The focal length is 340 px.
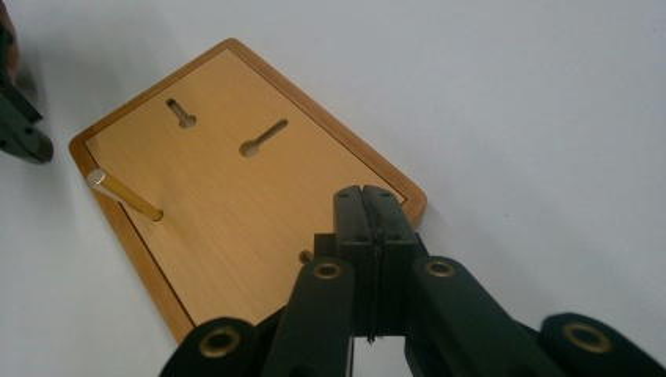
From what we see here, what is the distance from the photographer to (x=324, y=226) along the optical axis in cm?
15.4

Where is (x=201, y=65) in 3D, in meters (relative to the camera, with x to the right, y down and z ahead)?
(-0.083, -0.078, 0.216)

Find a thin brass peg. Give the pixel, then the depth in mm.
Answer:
[124, 193], 153 mm

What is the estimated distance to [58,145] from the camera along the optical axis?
0.742ft

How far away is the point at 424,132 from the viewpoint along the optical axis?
197 millimetres

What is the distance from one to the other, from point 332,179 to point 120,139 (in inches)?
5.03

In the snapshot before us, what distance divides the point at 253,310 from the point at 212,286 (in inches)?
0.93

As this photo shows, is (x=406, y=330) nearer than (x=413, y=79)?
Yes

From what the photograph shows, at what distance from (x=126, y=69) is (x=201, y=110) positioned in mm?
106

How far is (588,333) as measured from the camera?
0.176ft

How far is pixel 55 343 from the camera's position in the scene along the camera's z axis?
0.165 metres

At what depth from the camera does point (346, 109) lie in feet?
0.695

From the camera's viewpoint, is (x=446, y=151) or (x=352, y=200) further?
(x=446, y=151)

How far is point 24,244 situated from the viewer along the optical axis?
194 mm

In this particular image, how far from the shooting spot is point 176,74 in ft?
0.703

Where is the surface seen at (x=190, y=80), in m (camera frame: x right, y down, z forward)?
(-0.088, -0.066, 0.211)

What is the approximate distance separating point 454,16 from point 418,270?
0.230m

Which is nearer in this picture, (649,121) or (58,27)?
(649,121)
